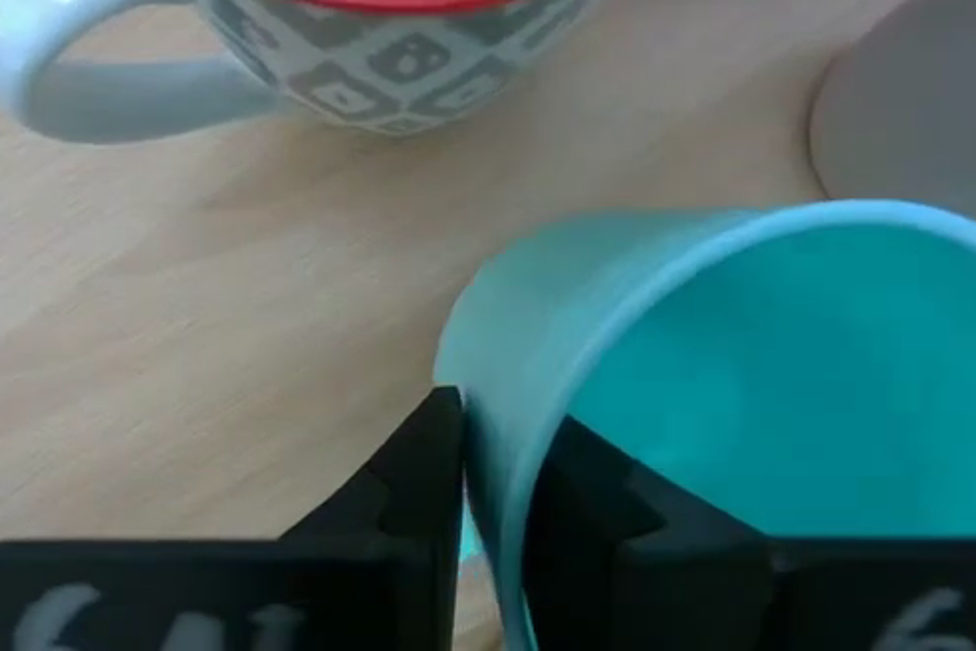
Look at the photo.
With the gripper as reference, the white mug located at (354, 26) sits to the left.
